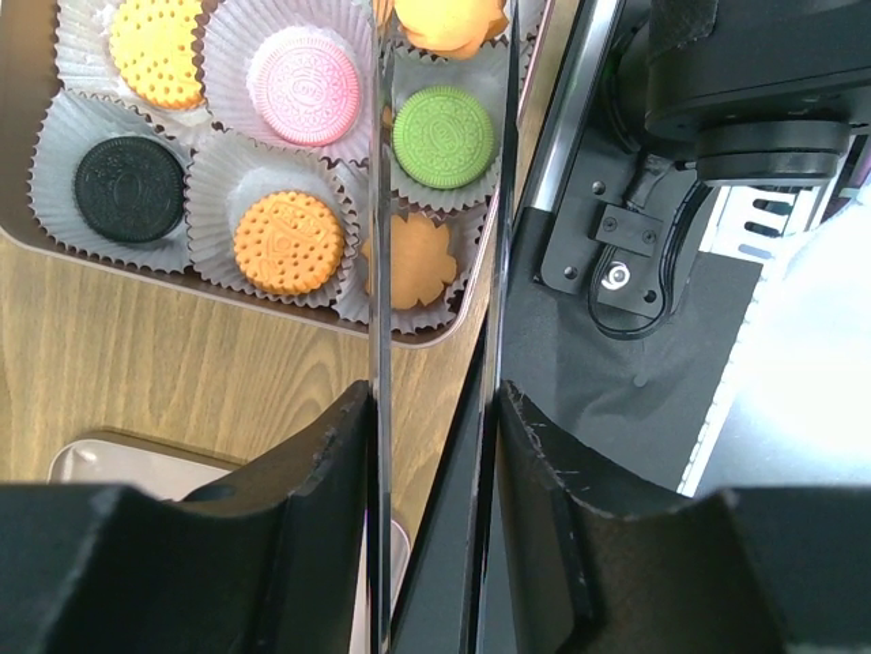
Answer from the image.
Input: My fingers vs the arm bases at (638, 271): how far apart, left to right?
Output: 95 millimeters to the right.
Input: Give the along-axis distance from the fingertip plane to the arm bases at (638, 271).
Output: Roughly 98 millimeters.
